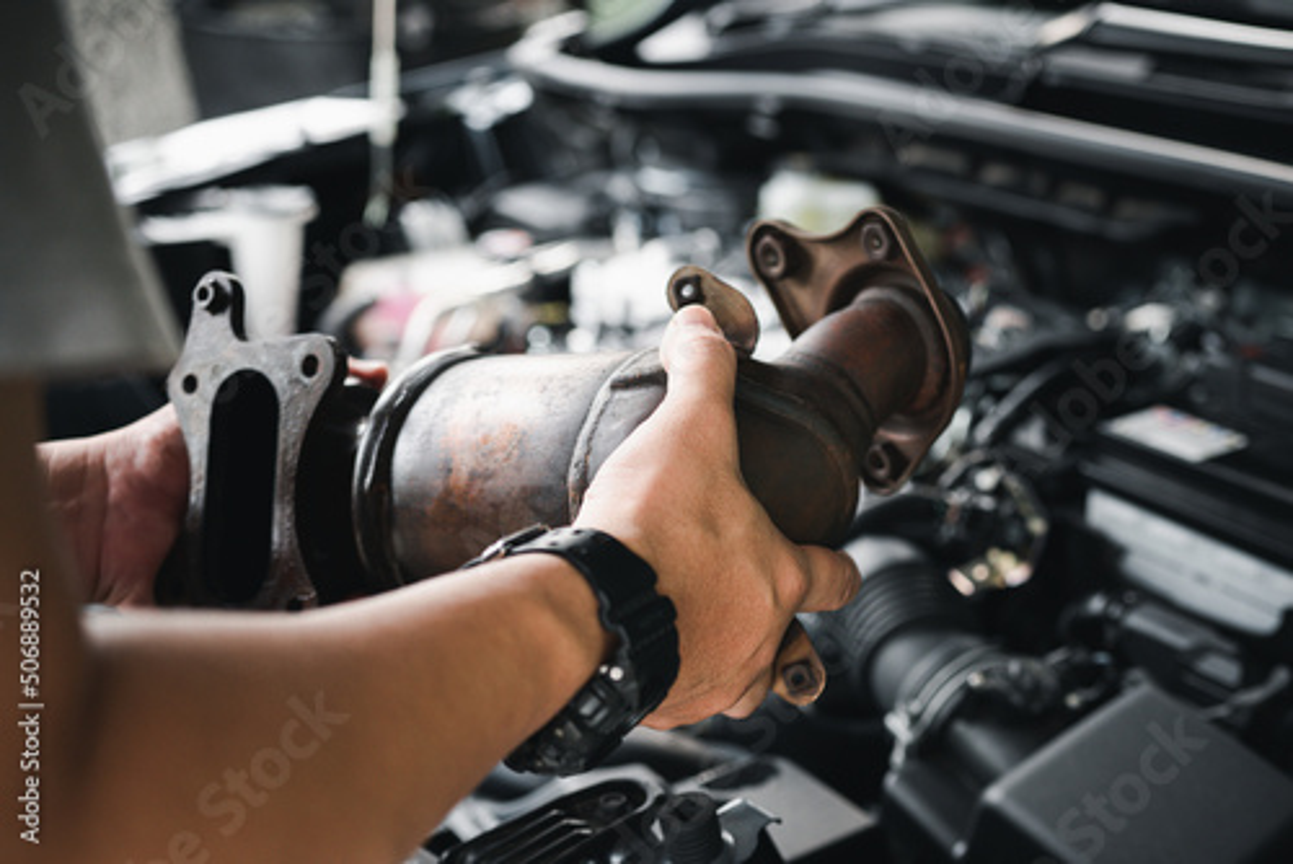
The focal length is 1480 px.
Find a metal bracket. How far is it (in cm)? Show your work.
Pixel: (244, 453)
Edge pixels: (241, 285), (241, 606)
Span in pixels = 606 - 285 = 321 px
Physical span ~ 11.9 cm
Distance = focal length * physical span / span in pixels = 1480 * 11.9 / 321 = 54.9 cm
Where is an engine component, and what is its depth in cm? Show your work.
Pixel: (546, 425)
Edge pixels: (190, 503), (965, 347)
Span in pixels = sqrt((965 - 190)**2 + (503 - 347)**2) = 791 px
Physical span ~ 27.7 cm
Distance = focal length * physical span / span in pixels = 1480 * 27.7 / 791 = 51.8 cm
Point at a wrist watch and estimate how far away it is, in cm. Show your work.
Pixel: (624, 666)
Edge pixels: (598, 761), (601, 531)
Span in pixels = sqrt((601 - 598)**2 + (761 - 531)**2) = 230 px
Physical span ~ 6.8 cm
Distance = focal length * physical span / span in pixels = 1480 * 6.8 / 230 = 43.8 cm
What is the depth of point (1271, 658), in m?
0.675
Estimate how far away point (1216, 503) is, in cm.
70.0
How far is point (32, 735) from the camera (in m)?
0.347
